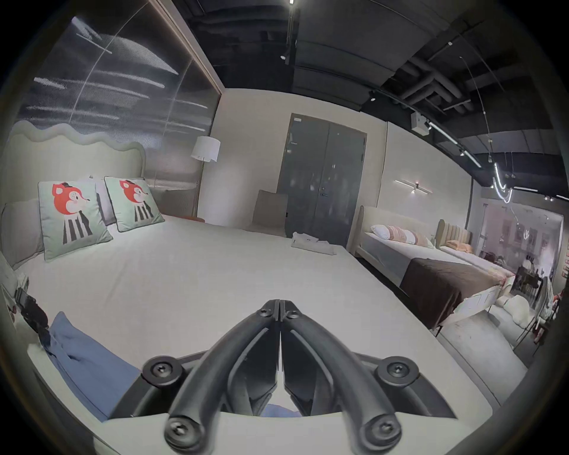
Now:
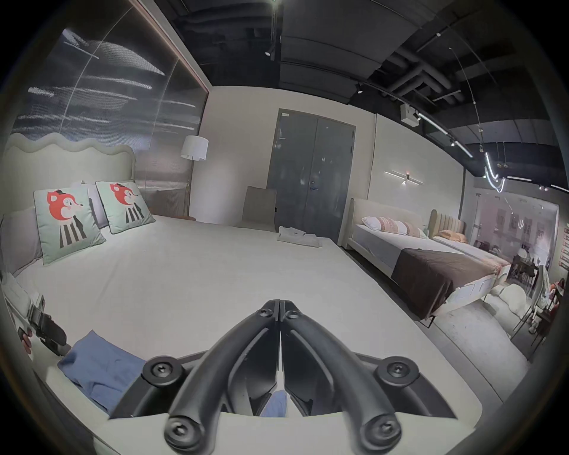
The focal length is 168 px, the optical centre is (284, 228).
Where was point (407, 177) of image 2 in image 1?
[416, 186]
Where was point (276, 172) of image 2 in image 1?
[286, 177]
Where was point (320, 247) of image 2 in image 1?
[334, 254]
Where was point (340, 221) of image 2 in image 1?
[348, 228]
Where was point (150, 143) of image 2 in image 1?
[161, 142]
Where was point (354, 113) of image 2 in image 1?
[366, 121]
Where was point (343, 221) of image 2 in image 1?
[352, 228]
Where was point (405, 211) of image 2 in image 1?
[413, 220]
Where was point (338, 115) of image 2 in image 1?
[349, 121]
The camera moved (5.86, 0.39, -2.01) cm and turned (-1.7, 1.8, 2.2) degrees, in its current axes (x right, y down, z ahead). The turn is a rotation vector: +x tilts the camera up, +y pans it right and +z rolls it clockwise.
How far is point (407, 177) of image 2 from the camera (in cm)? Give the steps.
Match in image 1: (416, 186)
Lens distortion: too large to triangulate
Depth by eye ≈ 287.6 cm
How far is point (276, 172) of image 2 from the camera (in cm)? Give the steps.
Match in image 1: (286, 177)
Lens distortion: small
Without the rotation = (286, 177) rotated by (1.7, -1.8, -2.2) degrees = (279, 172)
Disparity in x = 279 - 276 = 3 px, too small to triangulate
Depth by eye ≈ 275.5 cm
